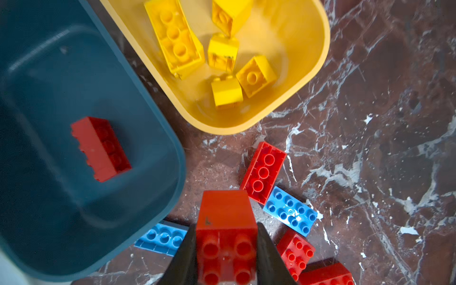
How far apart are the yellow container at [284, 32] and the blue brick at [284, 207] in real space, point to point (cm)?
Answer:
20 cm.
Which of the red lego at [94, 134] and the yellow container at [284, 32] is the camera farther from?
Answer:
The yellow container.
Measure the width of the blue brick at [284, 207] from the image. Measure in cm.
Answer:
3 cm.
